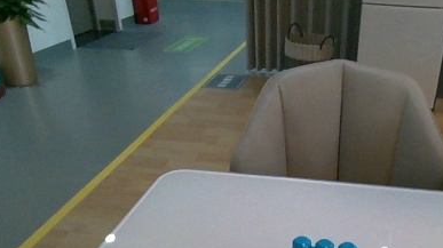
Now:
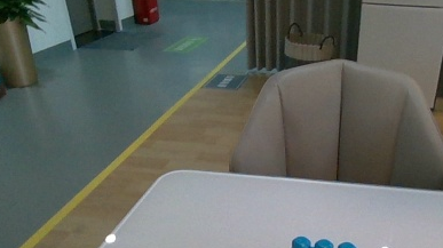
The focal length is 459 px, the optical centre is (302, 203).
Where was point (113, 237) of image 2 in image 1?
[113, 236]
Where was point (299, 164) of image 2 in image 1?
[299, 163]
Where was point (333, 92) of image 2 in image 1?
[334, 92]
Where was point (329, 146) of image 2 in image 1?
[329, 146]
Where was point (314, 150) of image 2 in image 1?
[314, 150]
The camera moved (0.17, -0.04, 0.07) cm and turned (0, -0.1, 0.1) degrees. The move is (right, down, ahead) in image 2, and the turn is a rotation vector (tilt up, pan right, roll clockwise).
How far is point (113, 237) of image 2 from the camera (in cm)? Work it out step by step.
Same point in image 1: (113, 236)
Lens distortion: small
With the camera's turn undone = (113, 236) rotated by (0, 0.1, -0.1) degrees = (114, 236)
Shift in x = 114 − 113 = 1 px, too small to triangulate
Depth by eye ≈ 74.2 cm
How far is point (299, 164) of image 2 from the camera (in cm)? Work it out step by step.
Same point in image 1: (299, 163)
Lens distortion: small
With the camera's turn undone = (299, 163) rotated by (0, 0.1, -0.1) degrees = (300, 163)
Shift in x = 300 − 299 = 1 px, too small to triangulate
Depth by eye ≈ 103.2 cm
